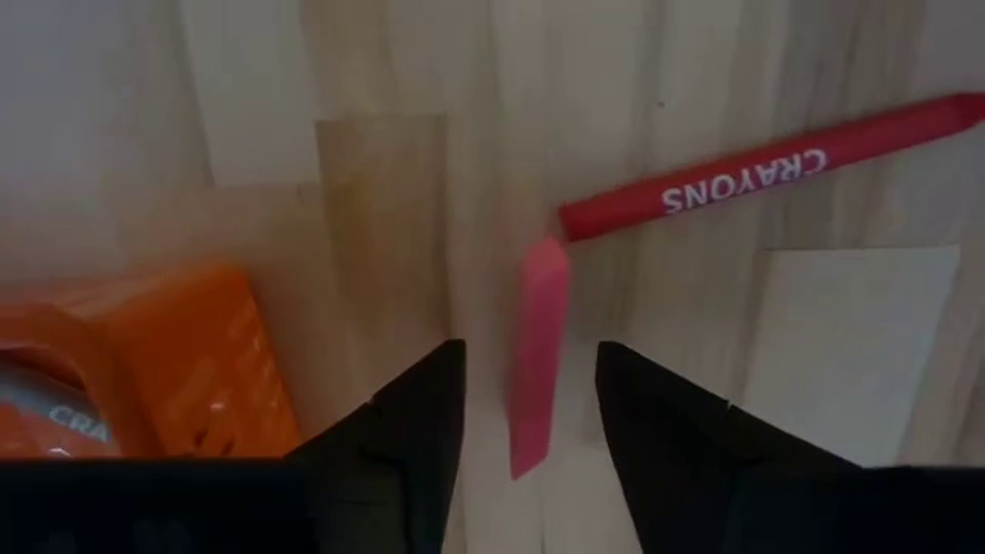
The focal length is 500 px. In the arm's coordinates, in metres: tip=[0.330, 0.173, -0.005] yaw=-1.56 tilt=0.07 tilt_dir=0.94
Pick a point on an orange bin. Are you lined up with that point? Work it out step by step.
Orange bin: pixel (146, 362)
Going straight down, the gripper lands at: (541, 356)
Error right in the picture: about -0.058 m
Error up in the picture: about 0.020 m
Picture right, in the arm's axes = (cos(yaw), sin(yaw)) = (cos(-1.56), sin(-1.56)) = (0.011, -1.000)
Picture up, in the arm's axes = (-sin(yaw), cos(yaw)) = (1.000, 0.011)
Move = error right * picture right + error up * picture up = -0.058 * (0.011, -1.000) + 0.020 * (1.000, 0.011) = (0.019, 0.058) m
Goal = tip + move = (0.330, 0.173) + (0.019, 0.058) = (0.349, 0.231) m
Length of the move = sqrt(0.019^2 + 0.058^2) = 0.061 m
Lined up (within 0.02 m)? 0.061 >= 0.02, so no
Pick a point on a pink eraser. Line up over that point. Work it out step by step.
Pink eraser: pixel (537, 354)
Going straight down, the gripper lands at: (541, 356)
Error right in the picture: about -0.001 m
Error up in the picture: about 0.000 m
Picture right, in the arm's axes = (cos(yaw), sin(yaw)) = (cos(-1.56), sin(-1.56)) = (0.011, -1.000)
Picture up, in the arm's axes = (-sin(yaw), cos(yaw)) = (1.000, 0.011)
Move = error right * picture right + error up * picture up = -0.001 * (0.011, -1.000) + 0.000 * (1.000, 0.011) = (0.000, 0.001) m
Goal = tip + move = (0.330, 0.173) + (0.000, 0.001) = (0.330, 0.174) m
Length of the move = sqrt(0.000^2 + 0.001^2) = 0.001 m
Lined up before the move (within 0.02 m)? 0.001 < 0.02, so yes
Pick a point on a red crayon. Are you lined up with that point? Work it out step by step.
Red crayon: pixel (770, 163)
Going straight down, the gripper lands at: (541, 356)
Error right in the picture: about 0.045 m
Error up in the picture: about 0.044 m
Picture right, in the arm's axes = (cos(yaw), sin(yaw)) = (cos(-1.56), sin(-1.56)) = (0.011, -1.000)
Picture up, in the arm's axes = (-sin(yaw), cos(yaw)) = (1.000, 0.011)
Move = error right * picture right + error up * picture up = 0.045 * (0.011, -1.000) + 0.044 * (1.000, 0.011) = (0.044, -0.045) m
Goal = tip + move = (0.330, 0.173) + (0.044, -0.045) = (0.374, 0.128) m
Length of the move = sqrt(0.044^2 + (-0.045)^2) = 0.063 m
Lined up (within 0.02 m)? 0.063 >= 0.02, so no
